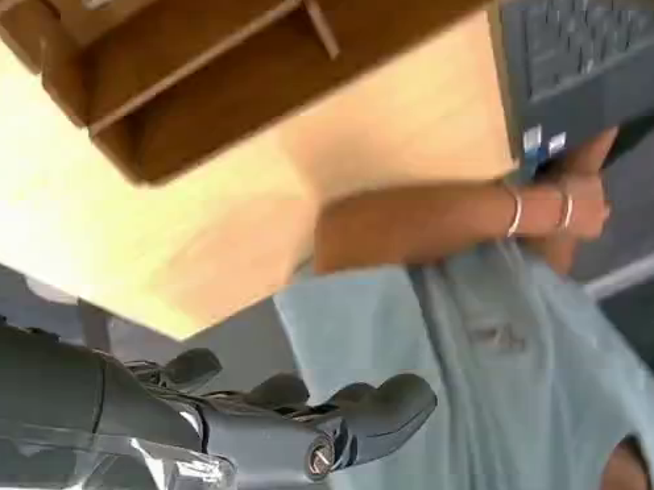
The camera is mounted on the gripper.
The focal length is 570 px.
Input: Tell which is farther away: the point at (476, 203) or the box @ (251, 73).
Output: point at (476, 203)
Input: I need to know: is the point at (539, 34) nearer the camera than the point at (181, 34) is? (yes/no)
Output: no
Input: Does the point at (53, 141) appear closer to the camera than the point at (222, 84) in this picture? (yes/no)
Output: no
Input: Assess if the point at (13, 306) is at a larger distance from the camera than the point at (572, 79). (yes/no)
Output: yes
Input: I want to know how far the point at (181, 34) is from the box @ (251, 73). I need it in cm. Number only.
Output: 3.4
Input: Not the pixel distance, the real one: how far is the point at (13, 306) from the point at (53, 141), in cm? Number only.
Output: 151.2
